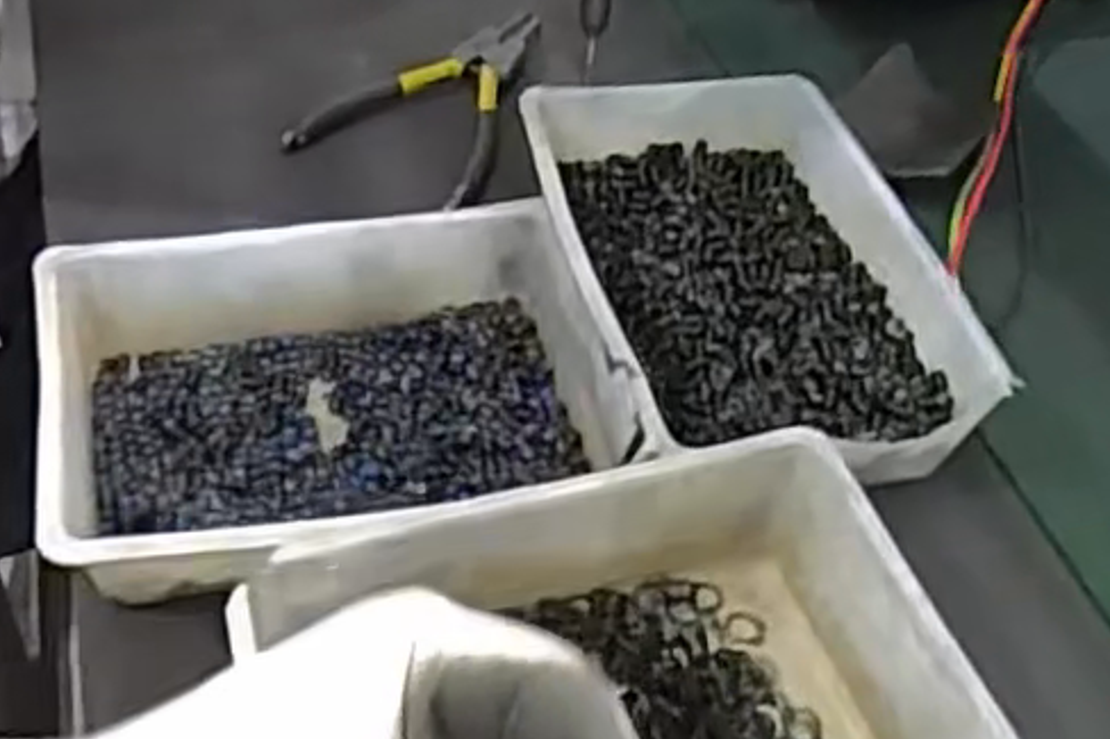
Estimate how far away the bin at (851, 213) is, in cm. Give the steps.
Edge pixels: (522, 94), (1016, 385)
Real span ~ 23.5 cm
Span in pixels = sqrt((1016 - 522)**2 + (385 - 94)**2) = 573 px
Focal length ~ 1370 px
Distance = focal length * real span / span in pixels = 1370 * 23.5 / 573 = 56.2 cm
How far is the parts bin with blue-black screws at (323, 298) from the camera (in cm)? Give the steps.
Edge pixels: (38, 432), (627, 372)
Real span ~ 21.4 cm
Span in pixels = sqrt((627 - 38)**2 + (432 - 372)**2) = 592 px
Distance = focal length * real span / span in pixels = 1370 * 21.4 / 592 = 49.5 cm
